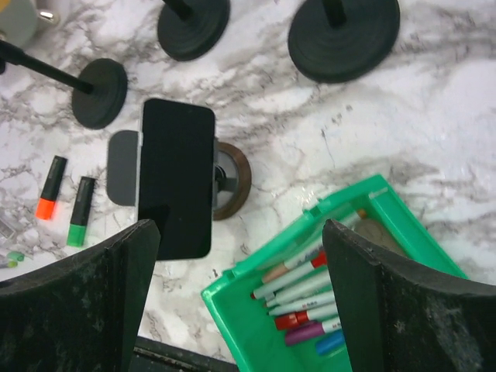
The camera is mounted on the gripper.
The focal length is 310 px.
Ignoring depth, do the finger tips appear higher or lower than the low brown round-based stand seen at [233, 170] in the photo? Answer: lower
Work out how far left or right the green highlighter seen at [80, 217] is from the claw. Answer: 24.5 cm left
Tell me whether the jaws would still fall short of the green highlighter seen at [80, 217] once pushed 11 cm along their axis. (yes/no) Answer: yes
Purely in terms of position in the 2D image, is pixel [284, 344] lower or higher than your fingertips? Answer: lower
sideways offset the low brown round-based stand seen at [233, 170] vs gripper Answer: 1.2 cm left
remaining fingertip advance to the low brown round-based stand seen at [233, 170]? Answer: 15.7 cm
